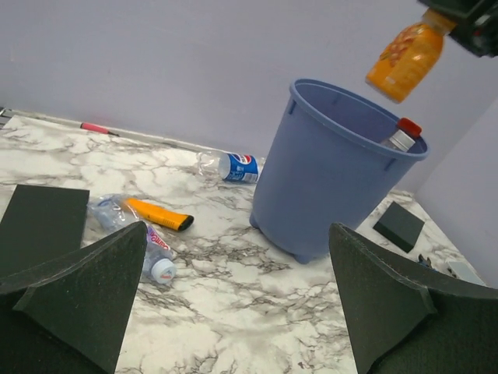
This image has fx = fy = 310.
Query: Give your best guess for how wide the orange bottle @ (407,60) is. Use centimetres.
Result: Approx. 5.6 centimetres.
